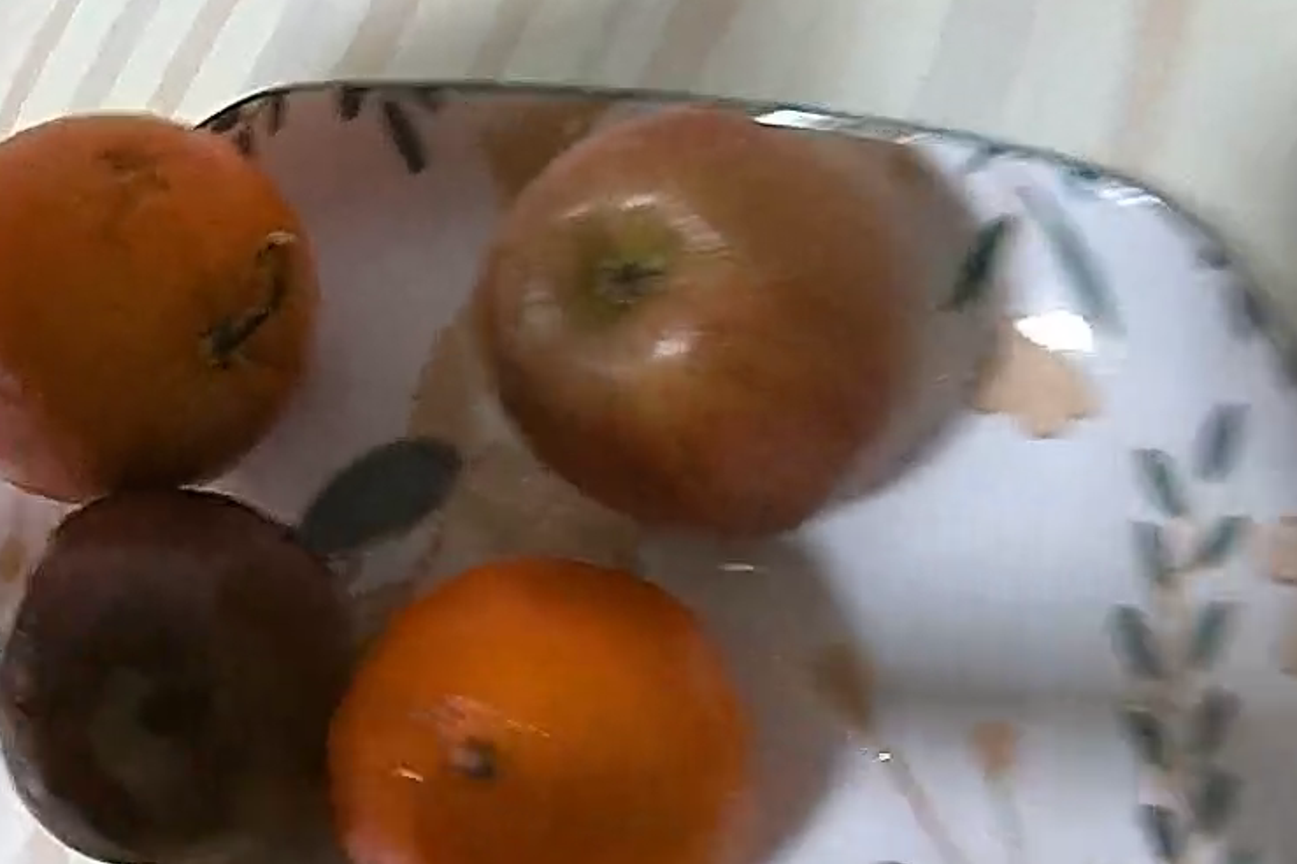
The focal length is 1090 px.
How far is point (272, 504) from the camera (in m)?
0.206
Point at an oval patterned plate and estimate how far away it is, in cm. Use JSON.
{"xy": [1076, 640], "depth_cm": 15.9}
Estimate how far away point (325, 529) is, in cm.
20.2
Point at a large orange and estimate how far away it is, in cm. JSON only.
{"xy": [539, 743], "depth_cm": 13.3}
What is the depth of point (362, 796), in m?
0.142
